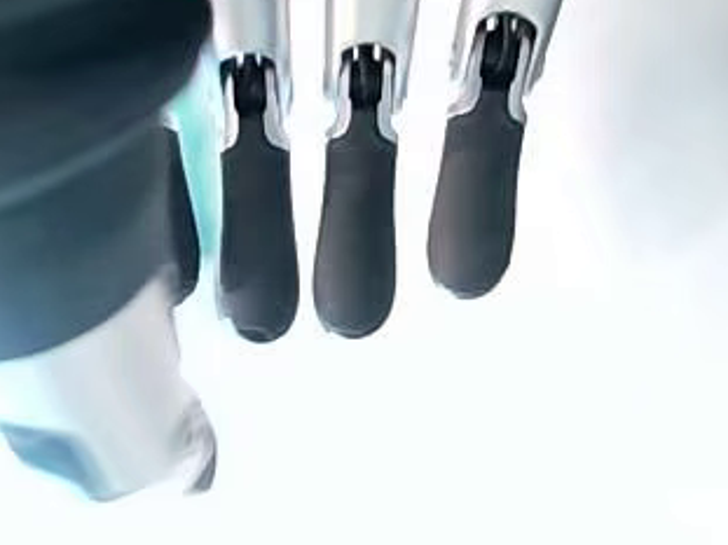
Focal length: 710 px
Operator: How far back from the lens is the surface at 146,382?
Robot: 9.3 centimeters
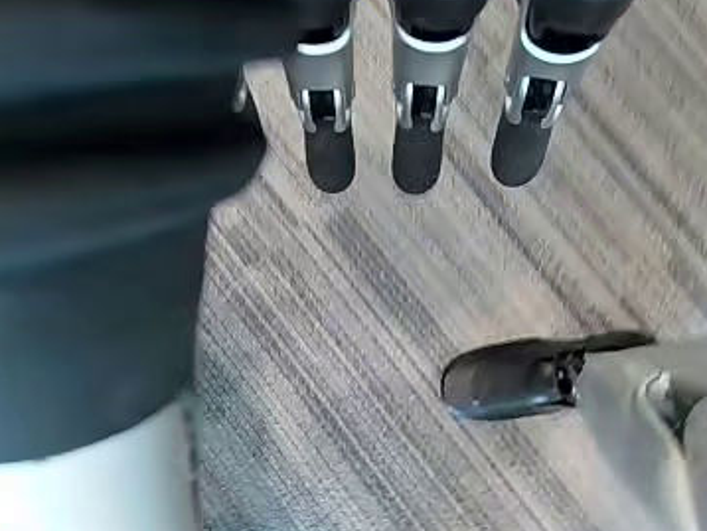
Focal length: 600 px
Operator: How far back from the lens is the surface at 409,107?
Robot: 16.4 centimeters
